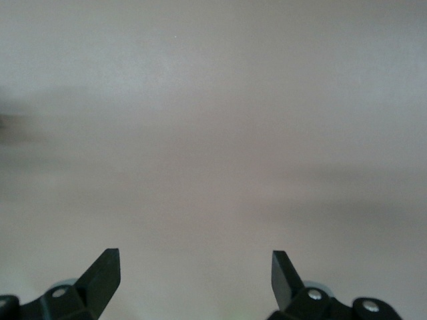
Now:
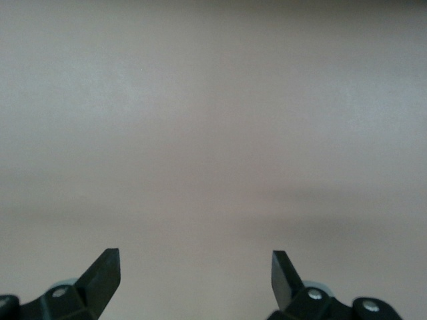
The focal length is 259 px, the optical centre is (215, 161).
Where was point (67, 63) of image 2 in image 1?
[99, 34]
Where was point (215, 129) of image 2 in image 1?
[257, 99]
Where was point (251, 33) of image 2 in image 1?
out of view
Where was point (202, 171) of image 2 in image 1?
[242, 144]
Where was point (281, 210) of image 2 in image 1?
[329, 185]
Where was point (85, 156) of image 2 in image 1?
[121, 132]
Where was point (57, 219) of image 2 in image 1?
[96, 196]
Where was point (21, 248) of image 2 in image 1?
[65, 224]
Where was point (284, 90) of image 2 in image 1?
[335, 51]
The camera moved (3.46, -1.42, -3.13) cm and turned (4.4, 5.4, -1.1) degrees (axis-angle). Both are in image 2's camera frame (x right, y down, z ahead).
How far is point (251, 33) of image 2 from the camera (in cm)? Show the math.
Match in image 1: out of view, so can't triangulate
Depth by eye ~ 52.6 cm
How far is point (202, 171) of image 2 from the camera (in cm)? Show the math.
Match in image 1: (242, 144)
Lens distortion: small
Corrected for the turn = (242, 144) rotated by (-4.4, -5.4, 1.1) degrees = (218, 164)
Shift in x = 218 - 202 = 16 px
Pixels from centre = 218 - 215 = 3 px
Depth = (focal length * move right - pixels from centre * move ahead) / shift = (259 * 3.46 - 3 * (-3.13)) / 16 = (896.14 - (-9.39)) / 16 = 905.53 / 16 = 56.6 cm
